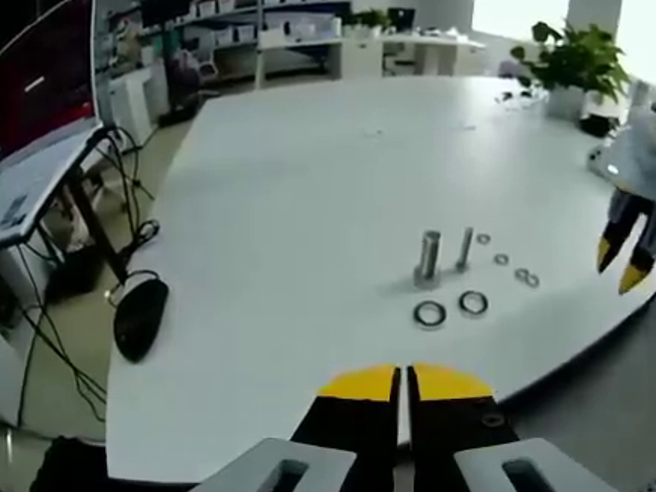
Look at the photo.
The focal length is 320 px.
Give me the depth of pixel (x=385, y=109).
83 centimetres.
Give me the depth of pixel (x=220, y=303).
37 centimetres.
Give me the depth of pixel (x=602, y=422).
19 centimetres.
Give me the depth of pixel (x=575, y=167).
53 centimetres.
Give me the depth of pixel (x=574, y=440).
19 centimetres.
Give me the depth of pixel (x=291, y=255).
42 centimetres.
